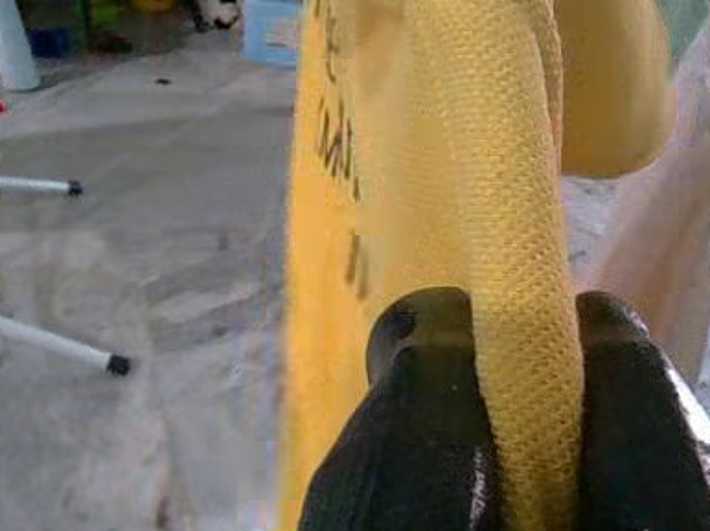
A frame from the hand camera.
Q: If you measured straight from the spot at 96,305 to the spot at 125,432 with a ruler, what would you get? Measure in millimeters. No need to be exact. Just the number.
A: 278
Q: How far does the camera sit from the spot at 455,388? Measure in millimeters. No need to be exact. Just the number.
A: 63
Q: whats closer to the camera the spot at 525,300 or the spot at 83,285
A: spot at 525,300
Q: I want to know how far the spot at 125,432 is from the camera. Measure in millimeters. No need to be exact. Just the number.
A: 1055
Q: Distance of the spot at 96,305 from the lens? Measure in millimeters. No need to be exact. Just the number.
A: 1257
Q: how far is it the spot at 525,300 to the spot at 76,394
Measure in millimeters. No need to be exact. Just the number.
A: 1133
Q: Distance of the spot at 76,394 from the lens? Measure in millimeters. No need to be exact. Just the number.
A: 1109
